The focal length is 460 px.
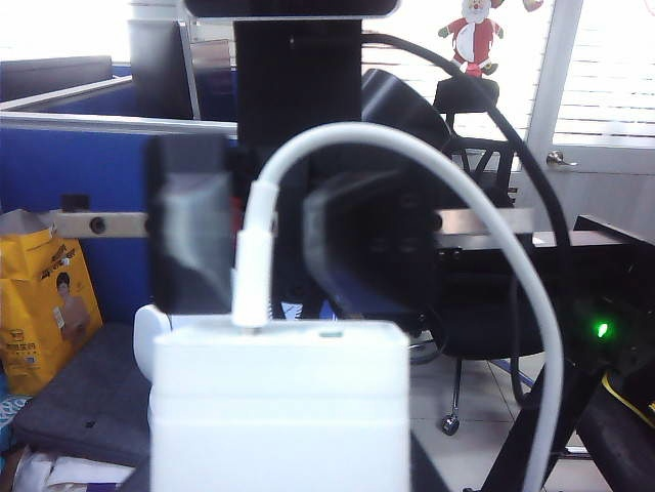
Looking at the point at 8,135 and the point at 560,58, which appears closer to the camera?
the point at 8,135

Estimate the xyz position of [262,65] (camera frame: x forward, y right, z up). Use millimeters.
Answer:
(168, -27, 66)

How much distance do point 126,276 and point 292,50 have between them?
0.79 m

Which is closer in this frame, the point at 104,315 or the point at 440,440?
the point at 104,315

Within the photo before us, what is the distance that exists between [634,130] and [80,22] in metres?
2.26

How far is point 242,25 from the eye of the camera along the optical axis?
163 millimetres

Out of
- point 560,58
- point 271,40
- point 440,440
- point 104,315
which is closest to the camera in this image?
point 271,40

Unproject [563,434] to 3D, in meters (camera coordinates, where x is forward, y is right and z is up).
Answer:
(0.438, 0.213, -0.175)

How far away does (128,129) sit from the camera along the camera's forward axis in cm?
75.4

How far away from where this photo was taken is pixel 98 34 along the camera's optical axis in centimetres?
181.6

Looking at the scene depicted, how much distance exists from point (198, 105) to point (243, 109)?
2.347 feet

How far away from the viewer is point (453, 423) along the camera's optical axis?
1.64 m

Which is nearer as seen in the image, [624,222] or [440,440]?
[440,440]

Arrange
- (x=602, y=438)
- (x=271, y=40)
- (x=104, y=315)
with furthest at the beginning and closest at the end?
(x=602, y=438) → (x=104, y=315) → (x=271, y=40)

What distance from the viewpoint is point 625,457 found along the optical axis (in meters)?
1.02

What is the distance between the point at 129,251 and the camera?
832mm

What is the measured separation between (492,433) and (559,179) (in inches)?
43.26

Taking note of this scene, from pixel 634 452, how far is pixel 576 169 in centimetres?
130.1

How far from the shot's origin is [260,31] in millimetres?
164

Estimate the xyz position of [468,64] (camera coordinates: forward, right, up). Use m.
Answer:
(1.838, 0.519, 0.721)

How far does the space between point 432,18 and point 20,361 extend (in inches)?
67.31

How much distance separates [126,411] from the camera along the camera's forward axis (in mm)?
686

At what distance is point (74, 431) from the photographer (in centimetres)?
63.4
